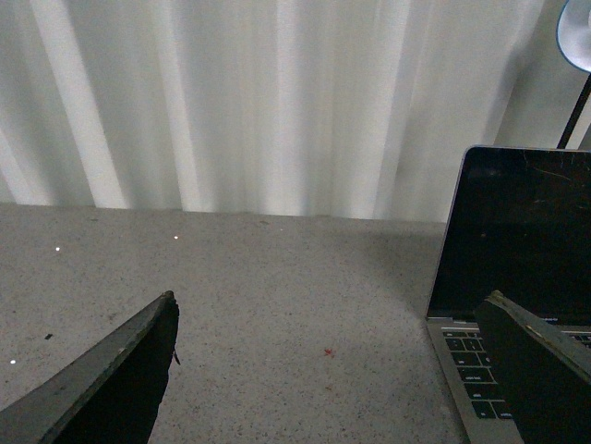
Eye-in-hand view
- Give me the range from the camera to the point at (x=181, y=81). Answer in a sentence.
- The point at (x=181, y=81) has a depth from the camera of 0.519 metres.
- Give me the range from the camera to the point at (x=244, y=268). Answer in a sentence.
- The point at (x=244, y=268) has a depth from the camera of 0.512 metres.
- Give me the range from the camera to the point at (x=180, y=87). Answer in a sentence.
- The point at (x=180, y=87) has a depth from the camera of 0.525 metres.
